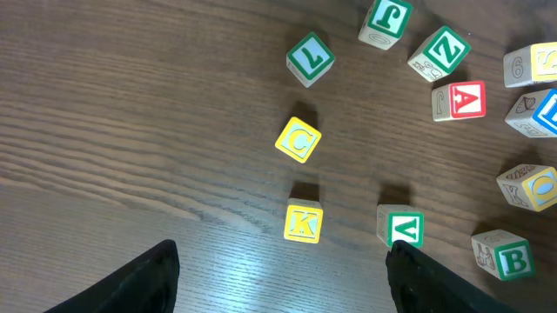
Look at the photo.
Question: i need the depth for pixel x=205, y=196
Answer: 0.271 meters

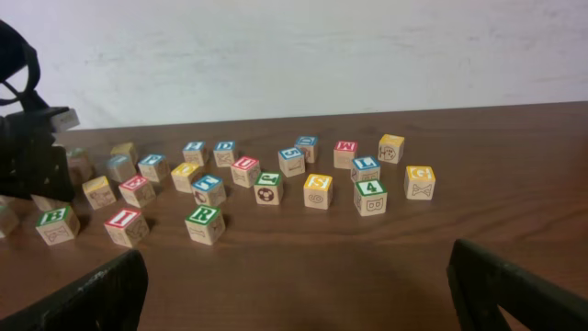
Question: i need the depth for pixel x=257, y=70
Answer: 0.576 meters

